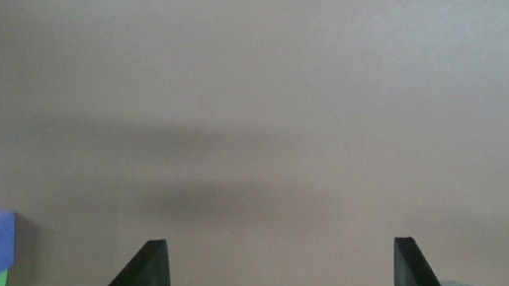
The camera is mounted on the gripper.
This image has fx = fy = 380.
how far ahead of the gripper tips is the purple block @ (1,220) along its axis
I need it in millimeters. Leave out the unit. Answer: 213
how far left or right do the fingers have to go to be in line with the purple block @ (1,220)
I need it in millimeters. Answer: left: 296
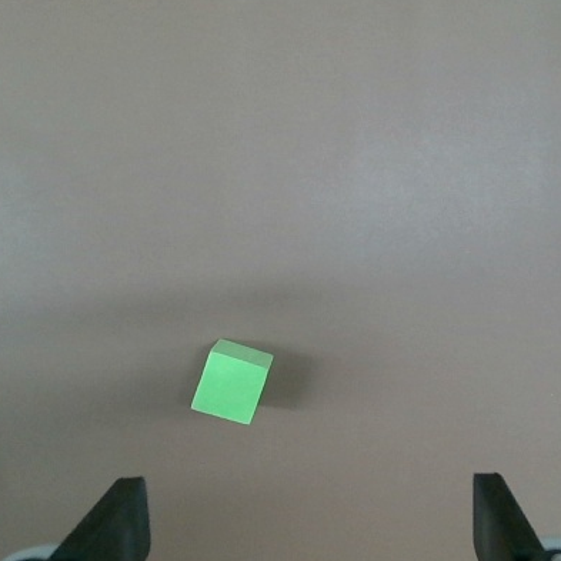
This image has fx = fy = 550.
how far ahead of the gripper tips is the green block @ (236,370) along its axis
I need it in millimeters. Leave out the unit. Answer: 364
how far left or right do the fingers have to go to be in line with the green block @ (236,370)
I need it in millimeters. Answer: left: 94
